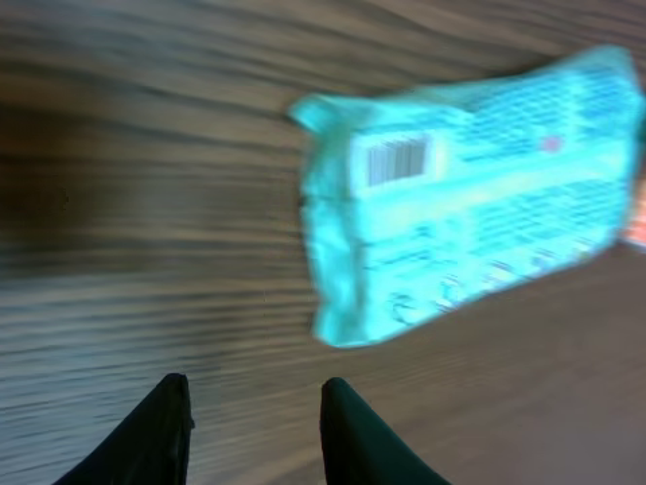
how far do I still have to push forward to be even with the pale green printed foil packet at x=469, y=175
I need it in millimeters. Answer in JSON.
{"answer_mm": 60}
Whether the pale green printed foil packet at x=469, y=175 is to the gripper's right. Answer in JSON.
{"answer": true}
